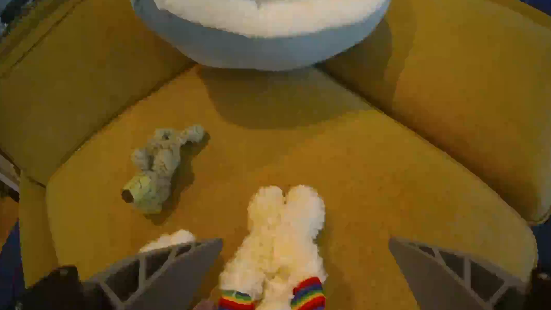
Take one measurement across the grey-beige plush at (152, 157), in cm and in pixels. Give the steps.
Physical size ≈ 5.8 cm
Opposite edges: (136, 148), (176, 172)
Apparent size = √((176 − 136)² + (172 − 148)²) = 47 px
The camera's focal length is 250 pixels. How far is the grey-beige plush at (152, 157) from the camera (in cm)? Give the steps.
Depth = focal length × physical size / apparent size = 250 × 5.8 / 47 = 30.9 cm
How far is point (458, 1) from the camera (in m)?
0.54
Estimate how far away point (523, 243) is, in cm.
29.7
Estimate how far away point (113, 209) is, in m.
0.34
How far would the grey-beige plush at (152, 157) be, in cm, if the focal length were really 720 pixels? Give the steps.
Depth = focal length × physical size / apparent size = 720 × 5.8 / 47 = 88.9 cm
